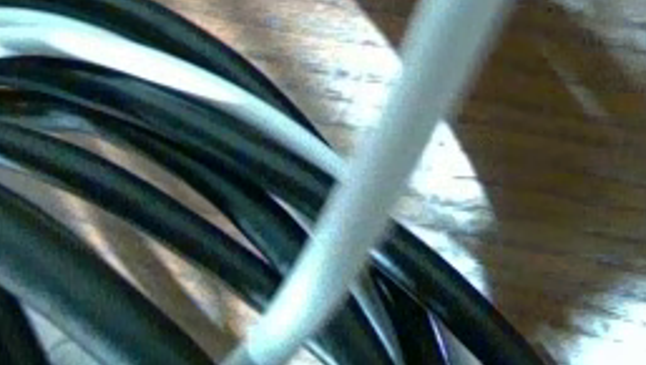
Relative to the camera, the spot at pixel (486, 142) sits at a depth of 3.9 in.
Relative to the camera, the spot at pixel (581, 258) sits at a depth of 3.9 in.
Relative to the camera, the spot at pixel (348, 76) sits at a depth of 4.1 in.
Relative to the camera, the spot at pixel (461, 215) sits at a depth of 4.1 in.
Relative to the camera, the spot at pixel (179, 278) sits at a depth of 5.4 in.
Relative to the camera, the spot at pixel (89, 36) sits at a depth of 4.2 in.
